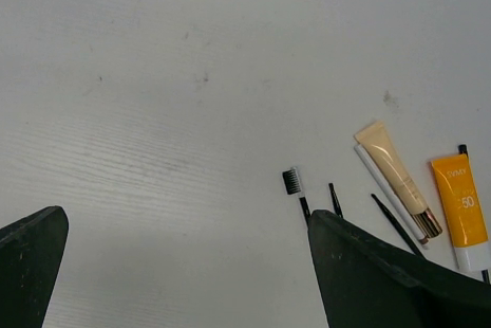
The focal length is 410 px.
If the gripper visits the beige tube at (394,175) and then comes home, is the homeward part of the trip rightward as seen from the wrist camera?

no

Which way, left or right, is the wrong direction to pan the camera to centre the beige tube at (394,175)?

left

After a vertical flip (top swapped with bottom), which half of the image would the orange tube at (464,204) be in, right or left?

right

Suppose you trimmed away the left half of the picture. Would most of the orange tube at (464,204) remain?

yes

